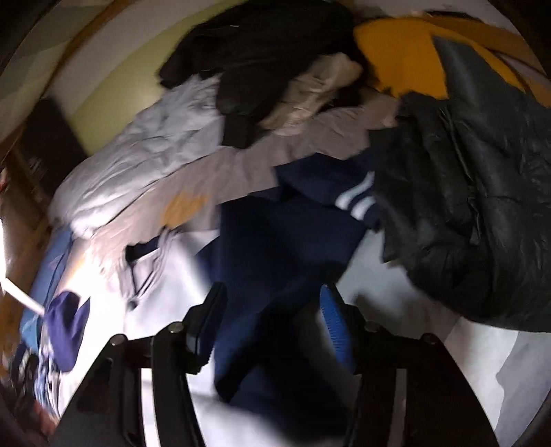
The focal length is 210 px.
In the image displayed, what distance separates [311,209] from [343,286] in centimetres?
9.3

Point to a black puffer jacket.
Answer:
[464, 206]

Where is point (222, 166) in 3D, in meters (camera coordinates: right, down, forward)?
(-0.119, -0.154, 0.469)

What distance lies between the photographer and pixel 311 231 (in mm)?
215

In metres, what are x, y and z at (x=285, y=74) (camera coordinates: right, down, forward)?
(0.029, -0.384, 0.409)

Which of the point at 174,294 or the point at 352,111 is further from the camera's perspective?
the point at 352,111

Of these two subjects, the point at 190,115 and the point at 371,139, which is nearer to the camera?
the point at 371,139

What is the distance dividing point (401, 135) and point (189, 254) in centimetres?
29.3

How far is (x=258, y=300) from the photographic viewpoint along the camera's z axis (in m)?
0.171

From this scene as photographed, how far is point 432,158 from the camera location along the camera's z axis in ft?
0.317

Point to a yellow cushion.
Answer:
(406, 58)

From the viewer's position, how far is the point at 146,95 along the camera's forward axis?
67.6 cm

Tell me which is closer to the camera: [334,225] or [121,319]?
[334,225]

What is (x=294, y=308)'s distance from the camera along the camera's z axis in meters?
0.173

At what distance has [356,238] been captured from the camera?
0.194 m

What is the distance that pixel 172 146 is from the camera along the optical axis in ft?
2.038

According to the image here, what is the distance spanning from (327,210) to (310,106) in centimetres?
38.4

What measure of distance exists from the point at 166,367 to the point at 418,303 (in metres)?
0.174

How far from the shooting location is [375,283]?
164 mm
